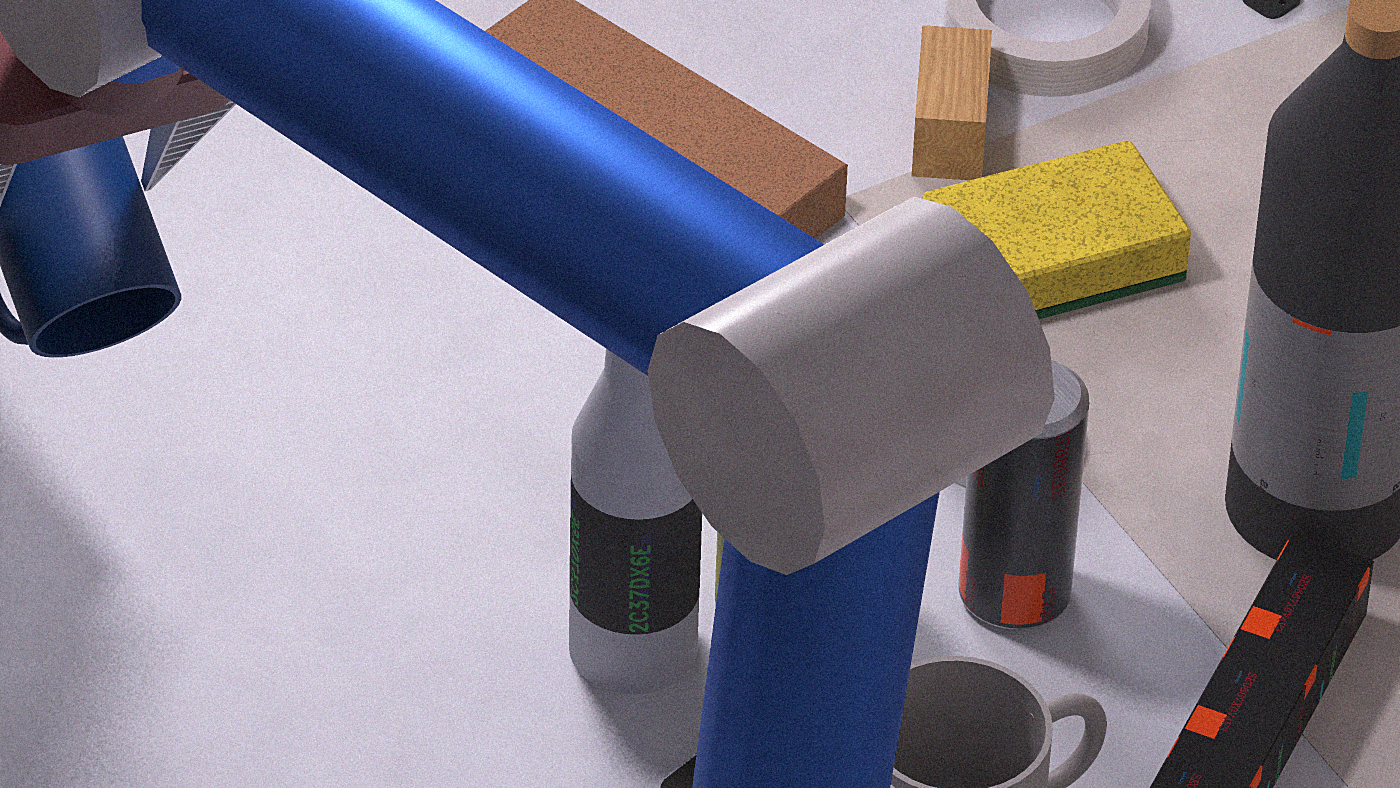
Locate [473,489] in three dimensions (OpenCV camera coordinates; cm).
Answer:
(-10.8, 4.6, 297.4)

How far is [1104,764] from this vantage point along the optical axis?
9.372ft

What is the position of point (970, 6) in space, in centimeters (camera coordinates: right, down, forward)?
(13.9, -19.9, 319.7)

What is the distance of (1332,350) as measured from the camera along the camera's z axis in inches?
112.13

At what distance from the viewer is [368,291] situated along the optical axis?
3.070 m

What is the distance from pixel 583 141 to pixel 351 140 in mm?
109

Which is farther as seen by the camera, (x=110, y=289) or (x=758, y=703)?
(x=110, y=289)

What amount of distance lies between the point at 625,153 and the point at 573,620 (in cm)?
52.2

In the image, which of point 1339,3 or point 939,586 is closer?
point 939,586

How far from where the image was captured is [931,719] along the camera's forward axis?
2810mm

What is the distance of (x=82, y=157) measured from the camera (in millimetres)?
2828

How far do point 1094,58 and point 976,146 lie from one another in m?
0.094

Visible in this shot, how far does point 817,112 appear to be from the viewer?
10.408 feet

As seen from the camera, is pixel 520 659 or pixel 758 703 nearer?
pixel 758 703

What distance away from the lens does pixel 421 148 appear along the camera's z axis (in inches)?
95.58

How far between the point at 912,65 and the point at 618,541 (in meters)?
0.477

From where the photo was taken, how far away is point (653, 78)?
3133 millimetres
